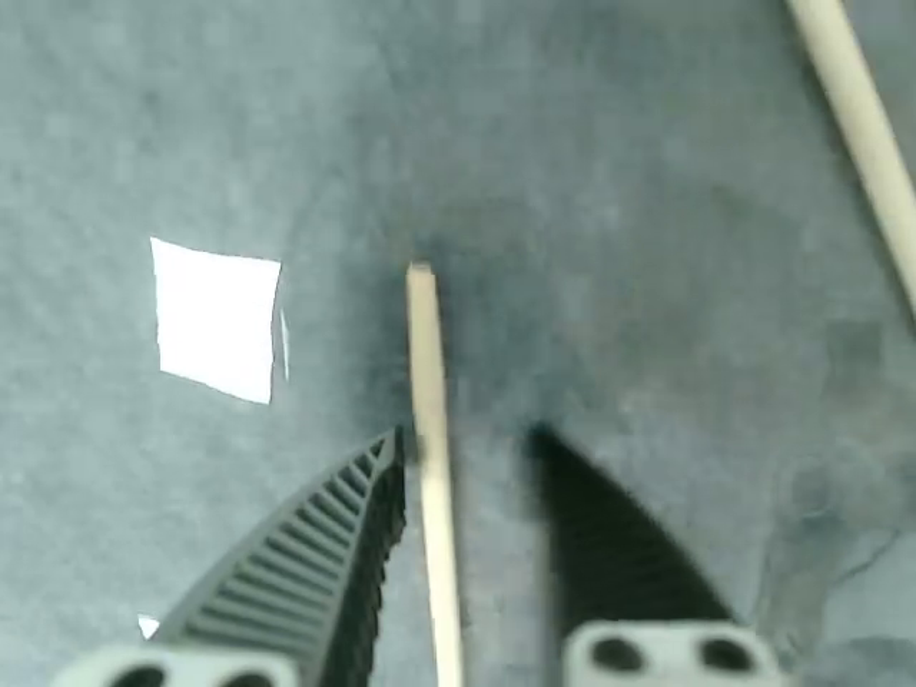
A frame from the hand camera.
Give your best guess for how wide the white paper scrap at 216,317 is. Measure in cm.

2.0cm or so.

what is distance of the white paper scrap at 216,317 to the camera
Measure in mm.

It's roughly 103mm from the lens.

